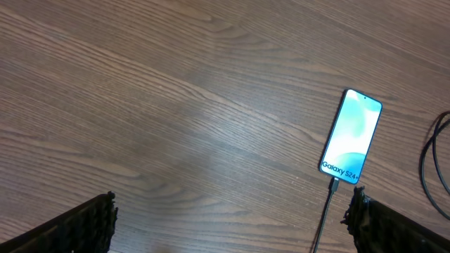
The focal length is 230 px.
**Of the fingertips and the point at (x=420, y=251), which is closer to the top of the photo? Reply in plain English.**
The fingertips are closer to the top edge than the point at (x=420, y=251).

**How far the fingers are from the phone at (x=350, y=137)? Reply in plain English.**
The phone at (x=350, y=137) is located 37.4 centimetres from the end effector's fingertips.

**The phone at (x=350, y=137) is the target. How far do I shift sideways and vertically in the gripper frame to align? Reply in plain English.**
To center the phone at (x=350, y=137) on the tool axis, the gripper moves 21.9 centimetres to the right and 11.9 centimetres down.

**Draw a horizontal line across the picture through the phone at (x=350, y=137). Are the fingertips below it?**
Yes.

